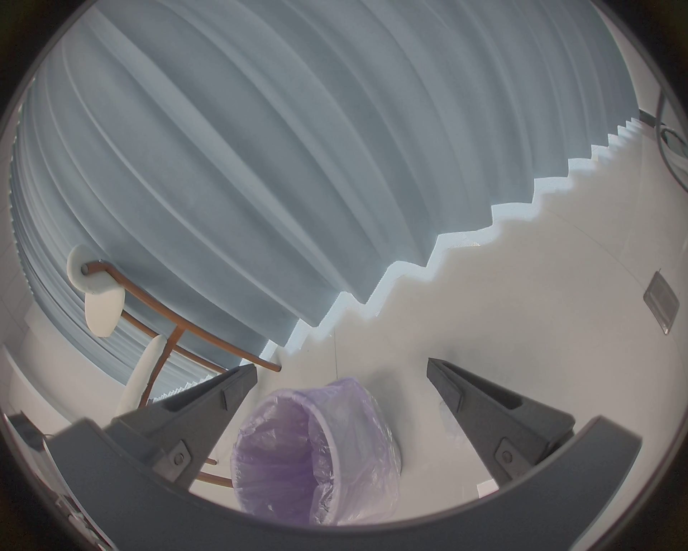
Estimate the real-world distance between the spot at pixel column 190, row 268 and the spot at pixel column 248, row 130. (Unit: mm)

413 millimeters

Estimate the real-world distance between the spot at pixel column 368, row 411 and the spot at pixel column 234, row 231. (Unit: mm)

509 millimeters

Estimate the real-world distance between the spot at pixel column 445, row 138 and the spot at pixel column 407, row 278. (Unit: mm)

393 millimeters

